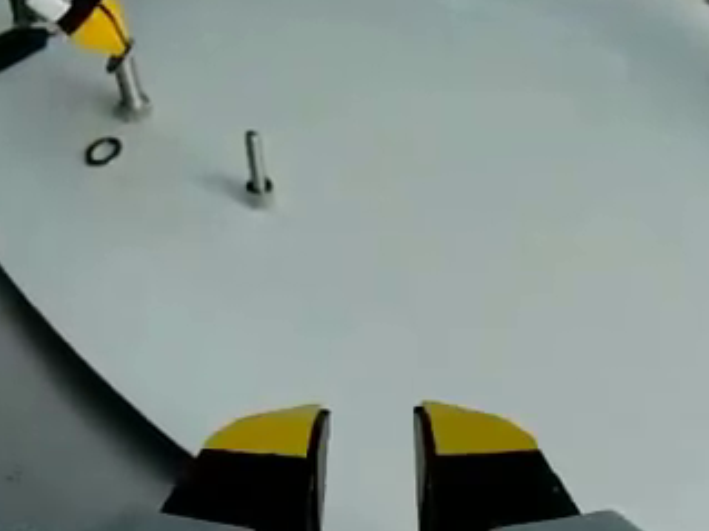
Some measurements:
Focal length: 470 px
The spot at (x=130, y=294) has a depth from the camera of 28 cm.
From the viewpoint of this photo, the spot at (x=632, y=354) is 27 cm away.
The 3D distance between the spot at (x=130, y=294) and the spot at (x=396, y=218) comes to 19 cm.
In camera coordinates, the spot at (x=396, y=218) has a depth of 33 cm.
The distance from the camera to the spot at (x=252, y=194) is 33 cm.
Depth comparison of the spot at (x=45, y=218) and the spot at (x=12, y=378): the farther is the spot at (x=45, y=218).
